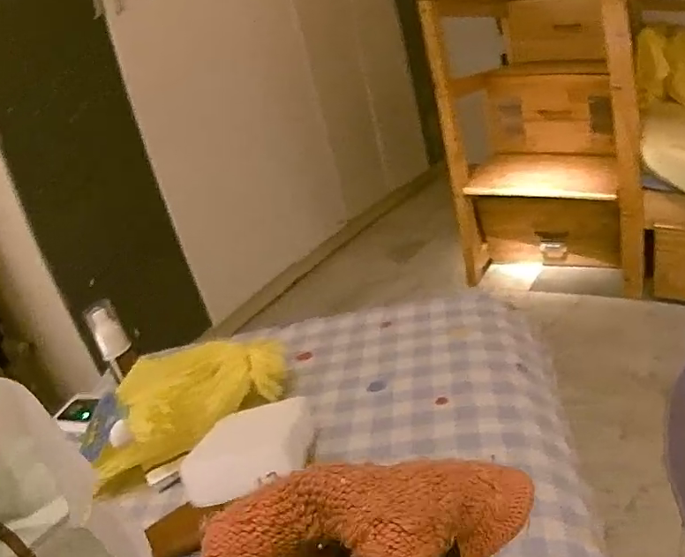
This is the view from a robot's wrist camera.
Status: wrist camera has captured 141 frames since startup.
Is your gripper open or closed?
I can't tell from this view
Based on this photo, what's the distance between the spot at 538,451 and the orange knitted glove at 381,526?
26.0 cm.
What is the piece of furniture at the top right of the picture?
Wooden steps with drawers
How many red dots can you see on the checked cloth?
Three
How far off is the spot at 94,258 from whoever took this picture?
121.8 cm.
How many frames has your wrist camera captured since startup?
My wrist camera has captured 141 frames since startup.
The orange knitted glove at 381,526 — depth?
9.7 cm.
